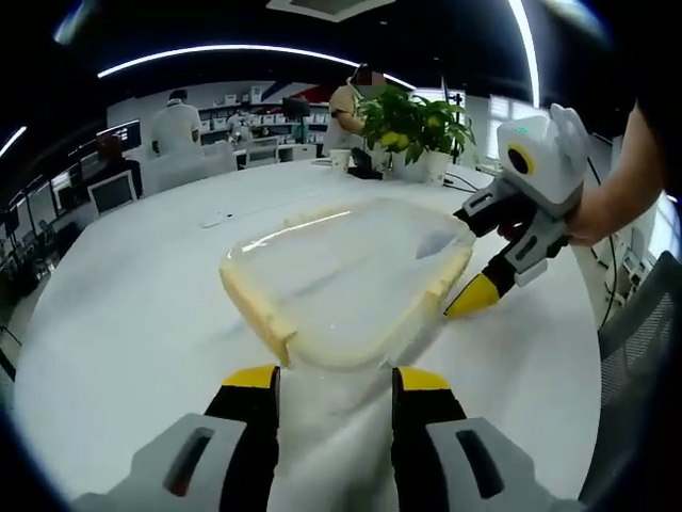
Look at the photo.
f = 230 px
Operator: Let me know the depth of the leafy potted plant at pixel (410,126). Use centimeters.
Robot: 54.8 centimeters
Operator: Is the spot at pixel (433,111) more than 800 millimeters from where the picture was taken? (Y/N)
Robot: N
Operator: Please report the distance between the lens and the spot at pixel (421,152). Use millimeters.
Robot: 581 millimeters
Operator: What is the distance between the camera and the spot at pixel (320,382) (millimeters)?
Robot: 130 millimeters
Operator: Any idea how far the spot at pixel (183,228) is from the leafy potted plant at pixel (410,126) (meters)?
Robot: 0.636 meters
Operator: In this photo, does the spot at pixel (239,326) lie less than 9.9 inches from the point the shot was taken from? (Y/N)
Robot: Y
